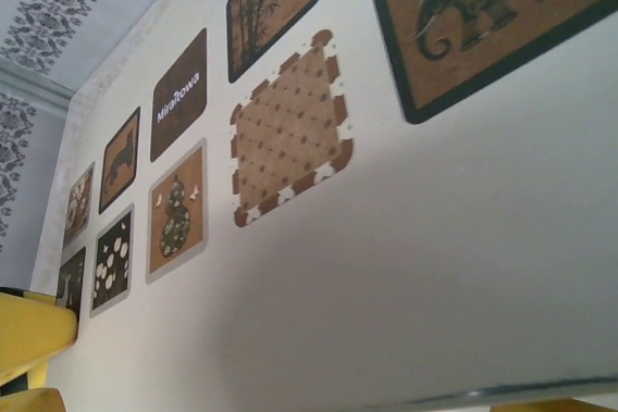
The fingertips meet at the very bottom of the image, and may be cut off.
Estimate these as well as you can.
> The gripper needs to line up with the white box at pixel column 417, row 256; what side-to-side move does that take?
2 centimetres right
